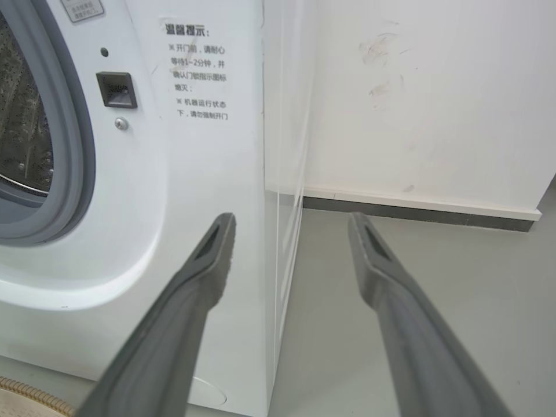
> The printed Chinese notice seen at (199, 72) or the washing machine seen at (195, 190): which one is farther away from the camera?
the washing machine
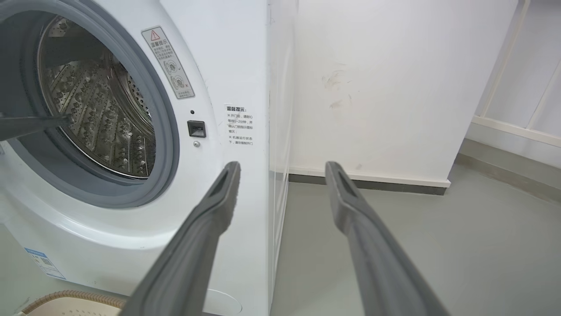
> The point at (211, 211) or the white wall seen at (385, 87): which one is farther away from the camera?
the white wall seen at (385, 87)
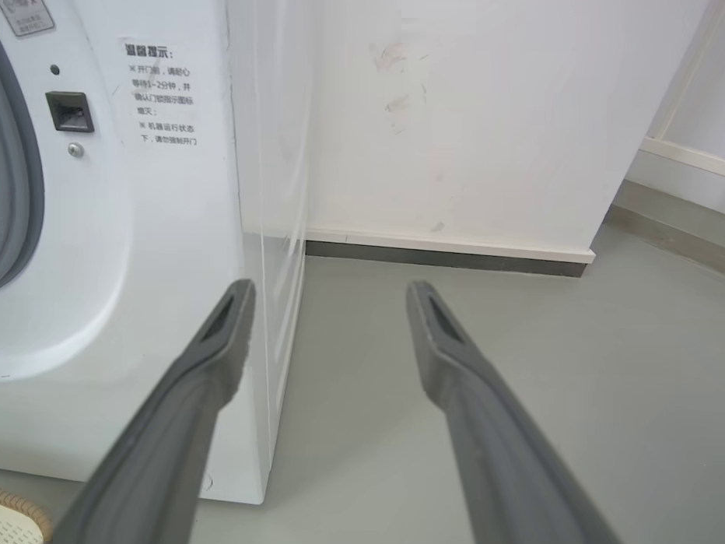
> The point at (21, 22) or the white wall seen at (490, 110): which one is farther away from the camera?
the white wall seen at (490, 110)
